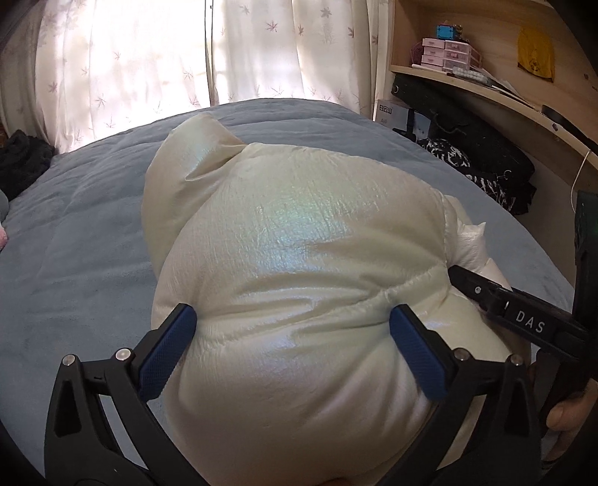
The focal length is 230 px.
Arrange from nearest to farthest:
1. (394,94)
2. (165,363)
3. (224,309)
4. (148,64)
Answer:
1. (165,363)
2. (224,309)
3. (148,64)
4. (394,94)

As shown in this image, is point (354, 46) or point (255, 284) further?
point (354, 46)

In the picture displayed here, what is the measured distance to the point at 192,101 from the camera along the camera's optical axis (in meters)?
1.135

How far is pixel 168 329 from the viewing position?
0.080 metres

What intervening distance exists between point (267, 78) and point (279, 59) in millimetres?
157

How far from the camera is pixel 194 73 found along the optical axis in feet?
3.369

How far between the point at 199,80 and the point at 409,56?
1372mm

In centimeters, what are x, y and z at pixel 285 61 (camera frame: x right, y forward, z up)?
(-6.7, 117.0, 112.0)

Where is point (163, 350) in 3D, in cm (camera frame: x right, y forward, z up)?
(-5.2, 7.2, -4.4)

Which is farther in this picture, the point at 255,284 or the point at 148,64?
the point at 148,64

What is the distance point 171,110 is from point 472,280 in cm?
153.6

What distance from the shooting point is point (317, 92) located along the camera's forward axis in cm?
133.7

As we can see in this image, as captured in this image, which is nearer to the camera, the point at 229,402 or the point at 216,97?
the point at 229,402

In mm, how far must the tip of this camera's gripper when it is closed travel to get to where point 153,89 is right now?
1493

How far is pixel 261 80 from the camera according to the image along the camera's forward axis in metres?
1.208

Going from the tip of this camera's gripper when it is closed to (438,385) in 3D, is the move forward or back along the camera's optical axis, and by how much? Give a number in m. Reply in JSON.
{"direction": "back", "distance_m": 0.073}

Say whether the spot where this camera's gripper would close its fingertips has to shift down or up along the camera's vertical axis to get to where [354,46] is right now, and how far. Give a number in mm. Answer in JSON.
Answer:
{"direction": "up", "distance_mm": 1276}

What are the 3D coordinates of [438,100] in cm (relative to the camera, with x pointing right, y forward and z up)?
(77.4, 91.4, 73.8)

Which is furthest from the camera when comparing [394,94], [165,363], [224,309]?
[394,94]

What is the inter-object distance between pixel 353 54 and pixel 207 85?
956 mm

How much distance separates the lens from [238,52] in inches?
40.87

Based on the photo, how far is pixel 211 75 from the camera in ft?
3.543

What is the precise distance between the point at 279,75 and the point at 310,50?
0.277m

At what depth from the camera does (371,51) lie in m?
1.118

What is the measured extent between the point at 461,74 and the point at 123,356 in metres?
1.348

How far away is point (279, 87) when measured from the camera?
1274 millimetres

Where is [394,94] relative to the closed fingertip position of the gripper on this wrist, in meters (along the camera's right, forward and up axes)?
(0.627, 1.043, 0.940)
